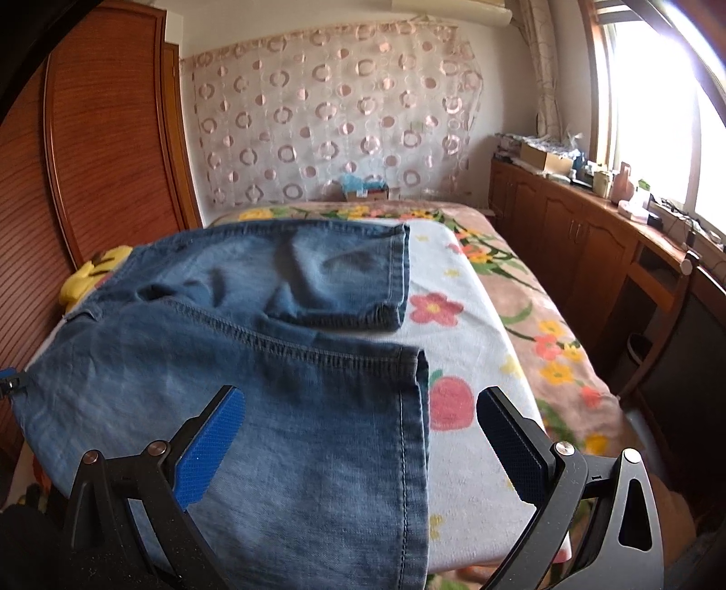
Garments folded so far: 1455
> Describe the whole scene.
A bedroom is seen from behind a black two-fingered gripper, with blue denim laid over a bed with floral bedding. A wooden wardrobe stands on the left, and a wooden counter with cabinets runs beneath a bright window on the right. A sheer curtain with a circle pattern hangs on the far wall.
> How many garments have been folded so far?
1455 garments
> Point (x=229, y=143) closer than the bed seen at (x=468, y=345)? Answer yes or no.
No.
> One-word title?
Bedroom
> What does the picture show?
A gripper's two fingers reach toward blue denim clothing spread out on a bed with floral bedding.
